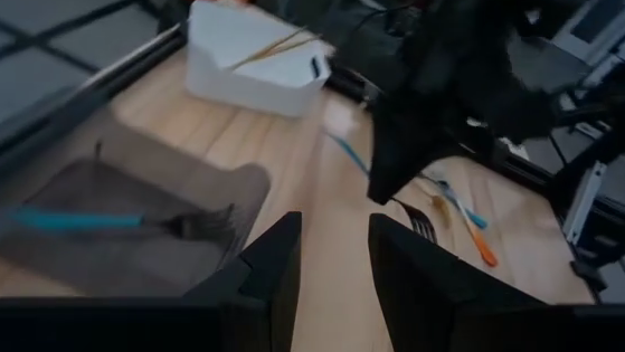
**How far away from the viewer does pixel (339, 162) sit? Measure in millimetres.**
519 mm

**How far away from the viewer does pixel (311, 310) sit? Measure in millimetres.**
344 mm

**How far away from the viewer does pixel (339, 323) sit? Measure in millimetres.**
347 mm

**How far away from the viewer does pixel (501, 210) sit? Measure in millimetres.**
607 mm

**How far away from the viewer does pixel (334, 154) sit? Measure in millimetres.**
528 mm

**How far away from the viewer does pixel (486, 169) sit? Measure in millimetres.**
688 mm

